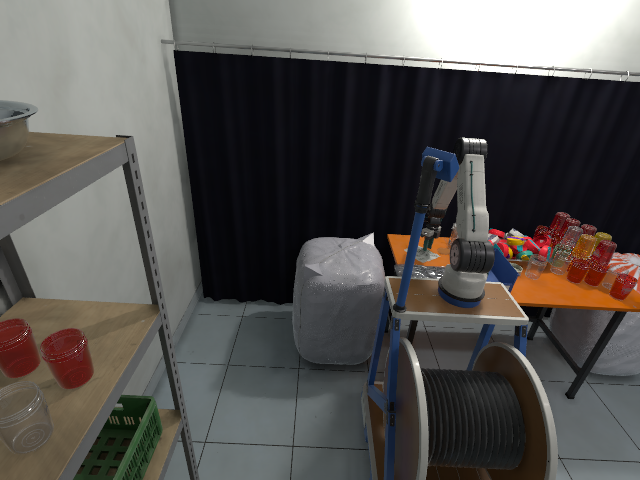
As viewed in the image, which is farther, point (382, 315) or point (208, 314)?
point (208, 314)

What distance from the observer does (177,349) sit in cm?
218.5

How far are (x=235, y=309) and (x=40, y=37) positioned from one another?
1.868m

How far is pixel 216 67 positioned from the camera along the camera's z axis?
72.39 inches

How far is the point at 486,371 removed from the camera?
144.9 cm

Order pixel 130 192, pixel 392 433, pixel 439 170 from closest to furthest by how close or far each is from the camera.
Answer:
pixel 130 192, pixel 439 170, pixel 392 433

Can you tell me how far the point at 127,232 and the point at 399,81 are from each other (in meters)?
1.530

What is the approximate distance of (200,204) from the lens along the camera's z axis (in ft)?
7.258

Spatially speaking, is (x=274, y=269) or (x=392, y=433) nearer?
(x=392, y=433)

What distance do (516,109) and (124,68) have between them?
76.05 inches

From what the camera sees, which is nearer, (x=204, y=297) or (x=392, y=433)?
(x=392, y=433)

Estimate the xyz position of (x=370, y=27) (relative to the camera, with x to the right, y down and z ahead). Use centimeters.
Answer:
(26.9, -113.1, 189.2)

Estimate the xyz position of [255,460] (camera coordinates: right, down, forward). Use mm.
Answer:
(-298, 1018, 1641)

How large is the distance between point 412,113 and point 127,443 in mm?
1916

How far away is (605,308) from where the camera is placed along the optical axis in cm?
163.5

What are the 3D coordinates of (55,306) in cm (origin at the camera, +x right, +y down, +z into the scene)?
(-72.2, 18.1, 97.0)

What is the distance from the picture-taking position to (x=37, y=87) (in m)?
1.024

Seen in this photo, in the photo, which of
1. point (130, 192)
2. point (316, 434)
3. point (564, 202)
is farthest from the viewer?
point (564, 202)

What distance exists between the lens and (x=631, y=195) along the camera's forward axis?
2.162 meters

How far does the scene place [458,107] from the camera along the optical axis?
6.320 ft

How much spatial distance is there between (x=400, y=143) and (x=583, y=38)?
1099 millimetres

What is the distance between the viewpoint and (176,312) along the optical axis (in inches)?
86.81

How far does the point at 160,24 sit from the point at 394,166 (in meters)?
1.427
